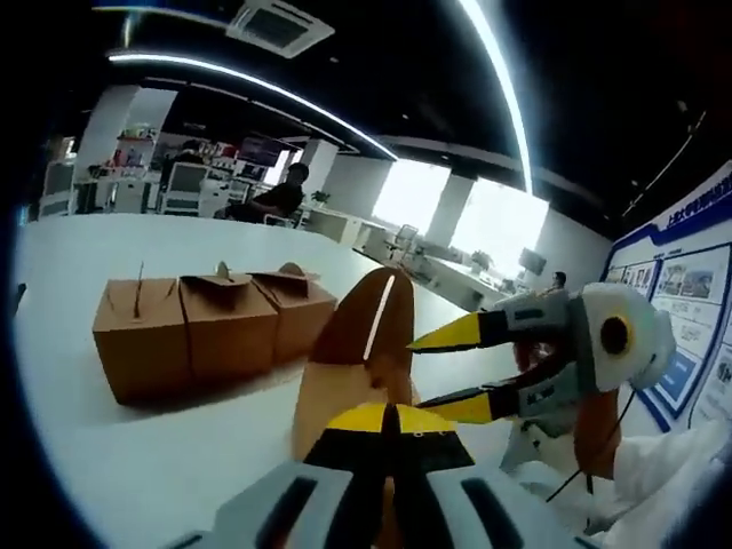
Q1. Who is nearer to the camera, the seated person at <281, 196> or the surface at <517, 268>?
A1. seated person at <281, 196>

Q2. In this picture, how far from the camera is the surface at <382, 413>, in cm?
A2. 9.8

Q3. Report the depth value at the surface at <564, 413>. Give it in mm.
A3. 125

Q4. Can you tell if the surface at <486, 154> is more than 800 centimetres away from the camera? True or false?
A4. False.

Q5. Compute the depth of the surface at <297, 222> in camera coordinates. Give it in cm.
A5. 375.9

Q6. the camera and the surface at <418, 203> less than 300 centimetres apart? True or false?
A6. False.

